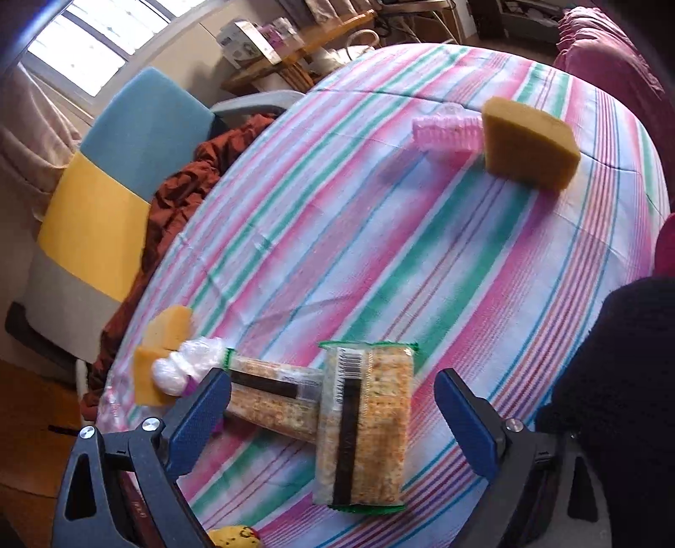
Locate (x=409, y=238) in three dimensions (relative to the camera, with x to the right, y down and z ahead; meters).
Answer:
(0.058, -0.042, 0.186)

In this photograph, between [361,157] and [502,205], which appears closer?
[502,205]

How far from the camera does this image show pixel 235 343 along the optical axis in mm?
232

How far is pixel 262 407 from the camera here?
171 mm

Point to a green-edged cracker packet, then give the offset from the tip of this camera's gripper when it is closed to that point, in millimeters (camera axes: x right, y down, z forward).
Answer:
(365, 421), offset (17, 34, 0)

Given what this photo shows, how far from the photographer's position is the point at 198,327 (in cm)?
26.8

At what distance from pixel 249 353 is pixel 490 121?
0.890 feet

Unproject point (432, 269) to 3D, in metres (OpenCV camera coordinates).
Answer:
(0.069, -0.017, 0.170)

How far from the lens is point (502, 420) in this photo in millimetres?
66

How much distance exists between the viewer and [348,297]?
19.4 centimetres

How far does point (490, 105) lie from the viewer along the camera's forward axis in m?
0.126

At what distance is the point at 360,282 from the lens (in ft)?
0.633

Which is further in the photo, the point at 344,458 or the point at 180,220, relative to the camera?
the point at 180,220

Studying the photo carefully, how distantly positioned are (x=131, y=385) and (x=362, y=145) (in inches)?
18.81

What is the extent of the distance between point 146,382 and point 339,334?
19.0cm

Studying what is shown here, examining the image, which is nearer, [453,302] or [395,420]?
[395,420]

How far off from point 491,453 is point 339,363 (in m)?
0.098

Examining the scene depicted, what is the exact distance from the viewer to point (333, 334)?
7.45 inches
